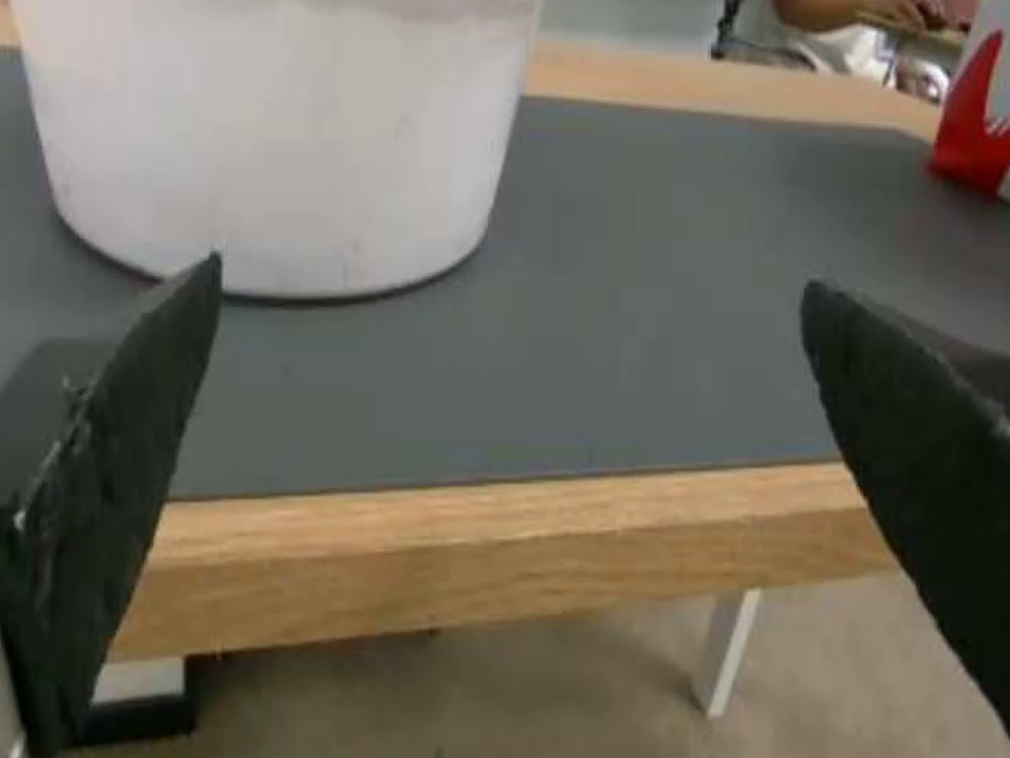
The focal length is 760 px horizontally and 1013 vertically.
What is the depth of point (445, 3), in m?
0.268
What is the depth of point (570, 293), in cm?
35.2
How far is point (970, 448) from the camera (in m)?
0.092
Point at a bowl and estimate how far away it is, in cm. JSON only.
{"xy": [265, 84], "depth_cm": 25.8}
